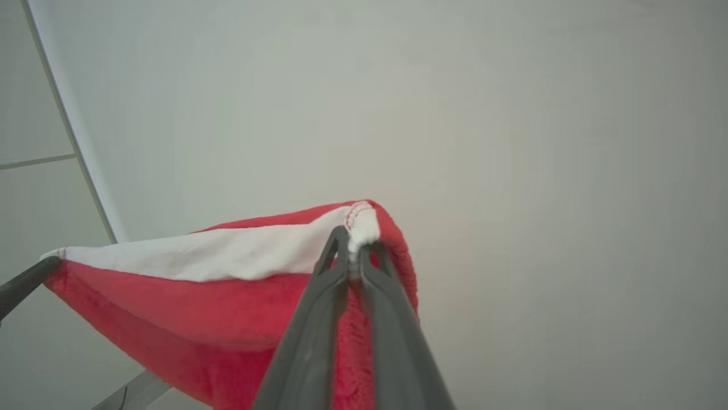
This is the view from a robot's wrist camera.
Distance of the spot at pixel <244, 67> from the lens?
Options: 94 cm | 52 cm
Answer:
52 cm
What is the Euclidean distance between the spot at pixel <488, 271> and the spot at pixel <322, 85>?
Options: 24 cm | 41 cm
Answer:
41 cm
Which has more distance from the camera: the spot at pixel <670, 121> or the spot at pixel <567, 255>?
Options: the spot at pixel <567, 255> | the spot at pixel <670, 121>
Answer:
the spot at pixel <567, 255>
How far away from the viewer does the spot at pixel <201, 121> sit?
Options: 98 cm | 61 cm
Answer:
61 cm
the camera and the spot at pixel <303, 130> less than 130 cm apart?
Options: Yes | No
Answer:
Yes
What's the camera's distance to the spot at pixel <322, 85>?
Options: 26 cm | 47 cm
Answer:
47 cm
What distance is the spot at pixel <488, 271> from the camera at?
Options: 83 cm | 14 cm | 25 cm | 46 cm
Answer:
46 cm
